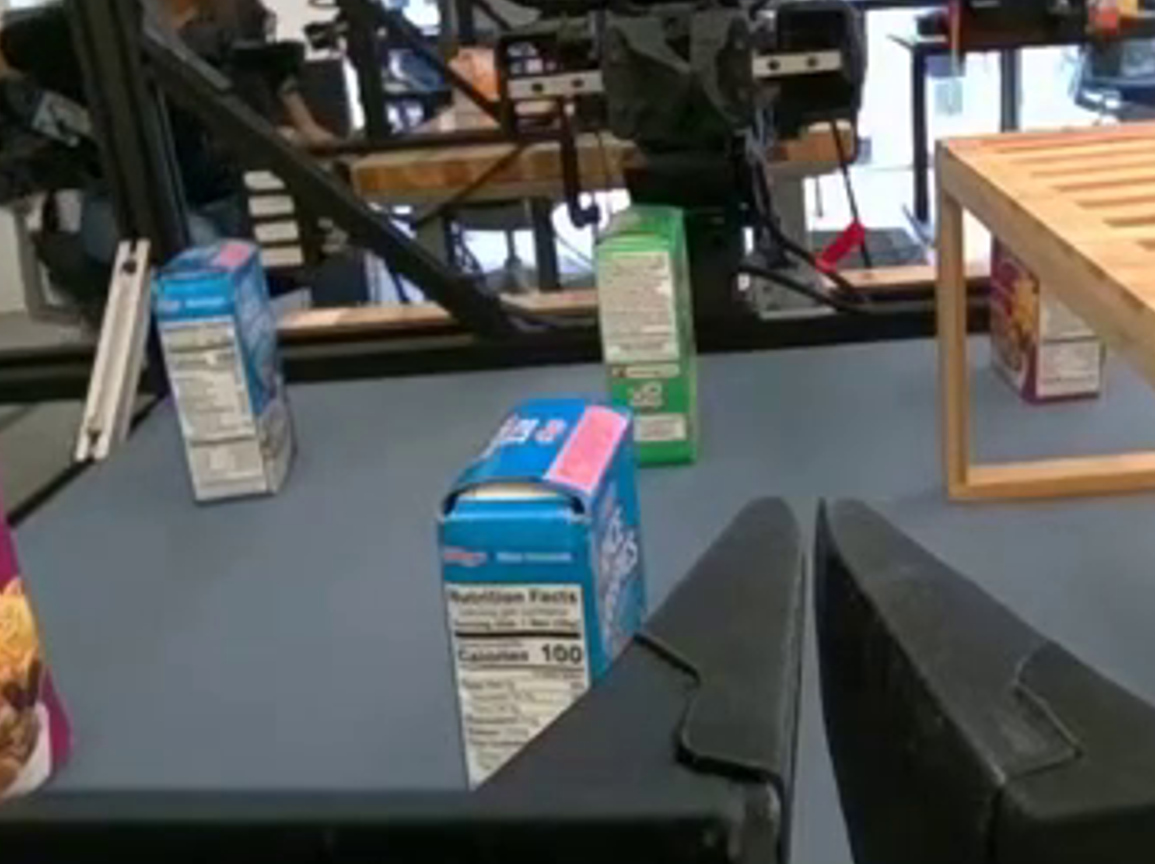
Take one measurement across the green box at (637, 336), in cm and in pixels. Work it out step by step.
Actual size ≈ 4.4 cm
Opposite edges: (605, 339), (692, 333)
Apparent size = sqrt((692 - 605)^2 + (339 - 333)^2) = 87 px
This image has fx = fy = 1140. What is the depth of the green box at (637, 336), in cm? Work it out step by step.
Distance from the camera = focal length * actual size / apparent size = 1140 * 4.4 / 87 = 57.7 cm
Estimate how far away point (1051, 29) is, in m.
3.999
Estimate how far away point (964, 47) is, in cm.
401.0
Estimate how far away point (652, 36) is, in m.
0.550
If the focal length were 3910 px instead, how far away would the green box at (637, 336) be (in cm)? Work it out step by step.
Distance from the camera = focal length * actual size / apparent size = 3910 * 4.4 / 87 = 197.7 cm
